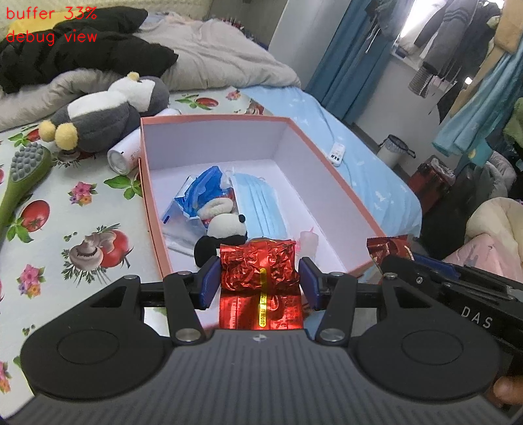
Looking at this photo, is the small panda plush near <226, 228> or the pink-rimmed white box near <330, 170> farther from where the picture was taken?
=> The pink-rimmed white box.
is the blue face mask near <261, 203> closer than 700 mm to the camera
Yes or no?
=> Yes.
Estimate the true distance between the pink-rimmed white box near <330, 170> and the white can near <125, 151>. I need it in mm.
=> 372 mm.
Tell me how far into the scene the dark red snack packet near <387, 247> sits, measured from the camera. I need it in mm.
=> 184 mm.
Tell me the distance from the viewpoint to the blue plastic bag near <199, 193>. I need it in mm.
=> 382 mm.
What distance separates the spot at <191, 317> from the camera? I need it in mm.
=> 67 mm.
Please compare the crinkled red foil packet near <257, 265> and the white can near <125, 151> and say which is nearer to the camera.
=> The crinkled red foil packet.
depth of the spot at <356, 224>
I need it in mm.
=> 390 mm.
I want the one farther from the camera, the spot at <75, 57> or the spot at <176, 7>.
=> The spot at <176, 7>.
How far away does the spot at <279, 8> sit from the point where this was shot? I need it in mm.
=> 1487 mm.
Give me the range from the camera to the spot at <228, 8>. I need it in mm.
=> 1597 mm.
